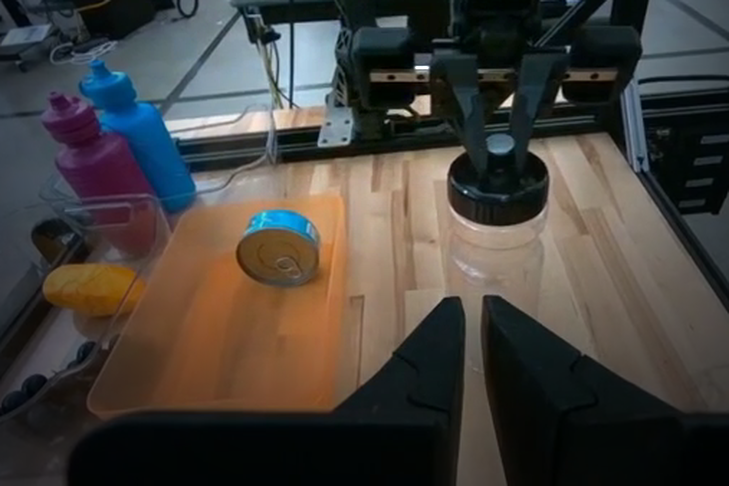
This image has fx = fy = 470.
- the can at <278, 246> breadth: 3.2 inches.
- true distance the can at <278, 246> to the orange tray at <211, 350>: 4.8 inches.
